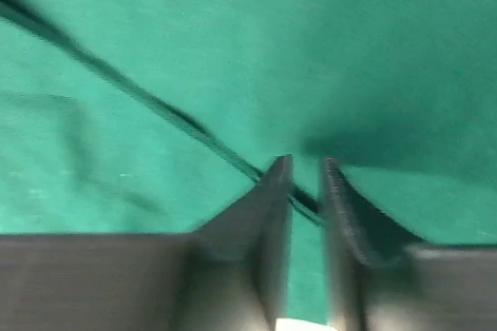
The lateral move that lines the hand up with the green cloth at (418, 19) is three centimetres to the right.
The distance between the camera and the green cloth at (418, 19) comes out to twelve centimetres.
